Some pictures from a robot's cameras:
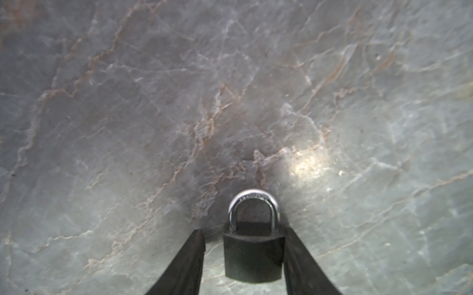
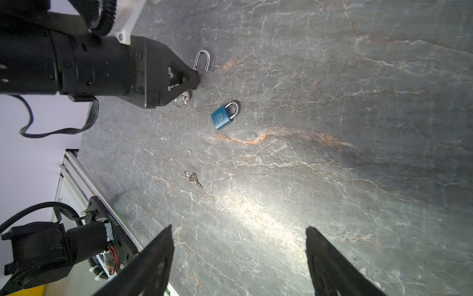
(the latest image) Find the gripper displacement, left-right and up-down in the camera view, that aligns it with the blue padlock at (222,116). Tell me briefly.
The move is 2.0 cm to the left and 1.3 cm up.
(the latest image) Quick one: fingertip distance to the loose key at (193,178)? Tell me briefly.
roughly 18.5 cm
